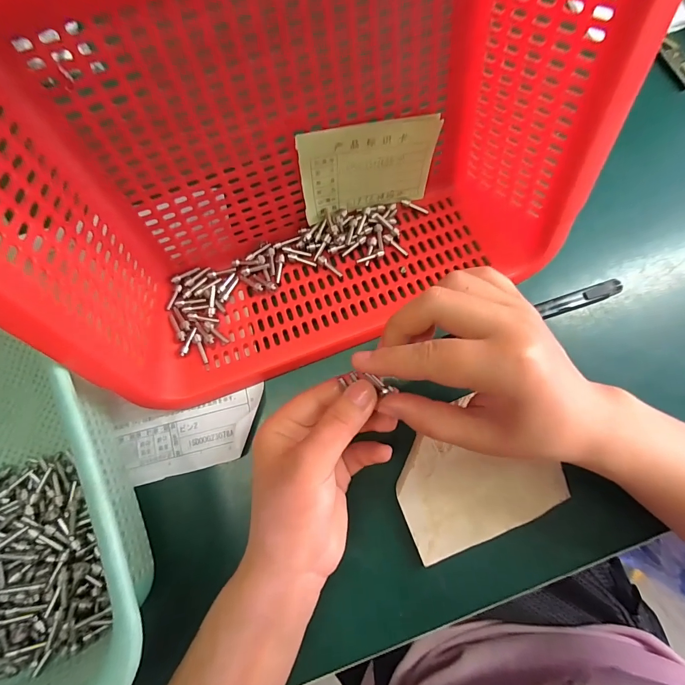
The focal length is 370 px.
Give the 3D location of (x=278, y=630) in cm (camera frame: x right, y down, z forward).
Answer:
(-3.2, 14.1, 18.0)

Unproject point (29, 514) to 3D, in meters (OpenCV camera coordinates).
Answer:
(-0.197, 0.109, 0.232)

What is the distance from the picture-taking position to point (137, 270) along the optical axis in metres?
0.246

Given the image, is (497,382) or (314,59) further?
(314,59)

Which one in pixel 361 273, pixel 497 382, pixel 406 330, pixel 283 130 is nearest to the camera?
pixel 497 382

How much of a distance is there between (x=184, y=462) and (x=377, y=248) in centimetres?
21.0

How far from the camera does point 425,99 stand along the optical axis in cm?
23.9

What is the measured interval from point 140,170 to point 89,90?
43 millimetres

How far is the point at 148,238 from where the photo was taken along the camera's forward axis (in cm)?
25.0

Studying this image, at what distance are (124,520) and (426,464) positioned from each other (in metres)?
0.191

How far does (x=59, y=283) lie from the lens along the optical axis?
7.09 inches

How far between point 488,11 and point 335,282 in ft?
0.580

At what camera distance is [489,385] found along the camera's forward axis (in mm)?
164

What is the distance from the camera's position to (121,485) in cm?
23.3

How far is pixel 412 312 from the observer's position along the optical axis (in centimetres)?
18.8

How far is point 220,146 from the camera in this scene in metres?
0.224

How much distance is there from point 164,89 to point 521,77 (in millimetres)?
193

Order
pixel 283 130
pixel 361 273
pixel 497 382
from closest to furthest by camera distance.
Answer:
pixel 497 382
pixel 283 130
pixel 361 273

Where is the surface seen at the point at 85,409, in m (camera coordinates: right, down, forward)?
(-0.157, 0.041, 0.225)

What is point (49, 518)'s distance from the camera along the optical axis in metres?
0.231

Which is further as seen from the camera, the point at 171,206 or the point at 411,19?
the point at 171,206

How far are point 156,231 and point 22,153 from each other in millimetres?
83

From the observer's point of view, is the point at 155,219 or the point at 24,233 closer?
the point at 24,233
